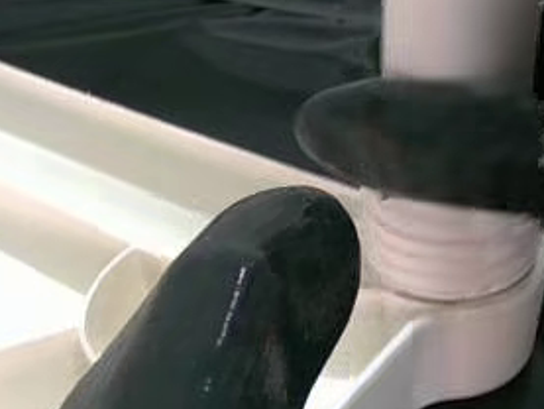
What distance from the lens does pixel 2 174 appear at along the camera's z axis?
295 mm

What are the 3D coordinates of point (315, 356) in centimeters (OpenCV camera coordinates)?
(0.5, 1.6, 8.8)

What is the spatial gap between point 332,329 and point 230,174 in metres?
0.153

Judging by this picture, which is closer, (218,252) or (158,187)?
(218,252)

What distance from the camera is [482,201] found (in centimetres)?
15.8

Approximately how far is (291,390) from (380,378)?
11.4cm

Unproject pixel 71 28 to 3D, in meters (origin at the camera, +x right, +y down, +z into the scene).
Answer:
(-0.095, -0.085, 0.406)

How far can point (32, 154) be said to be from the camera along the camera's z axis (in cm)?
30.4

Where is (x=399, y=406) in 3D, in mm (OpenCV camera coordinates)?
(32, 50, 200)

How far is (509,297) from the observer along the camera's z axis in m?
0.194

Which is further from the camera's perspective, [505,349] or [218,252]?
[505,349]

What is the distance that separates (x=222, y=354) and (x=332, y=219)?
0.030 meters

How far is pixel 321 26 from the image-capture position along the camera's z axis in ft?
1.299

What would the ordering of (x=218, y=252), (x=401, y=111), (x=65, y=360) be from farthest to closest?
(x=65, y=360), (x=401, y=111), (x=218, y=252)

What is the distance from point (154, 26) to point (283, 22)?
2.46 inches

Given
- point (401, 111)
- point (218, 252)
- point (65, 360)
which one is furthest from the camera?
point (65, 360)

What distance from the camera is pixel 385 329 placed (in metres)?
0.202

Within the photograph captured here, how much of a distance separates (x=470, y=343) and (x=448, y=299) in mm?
15

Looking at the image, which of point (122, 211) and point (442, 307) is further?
point (122, 211)

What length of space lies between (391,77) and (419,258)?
44mm

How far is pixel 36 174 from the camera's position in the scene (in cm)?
29.3

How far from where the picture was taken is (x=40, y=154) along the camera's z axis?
0.303 meters

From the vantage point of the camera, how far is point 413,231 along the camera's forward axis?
0.598 ft
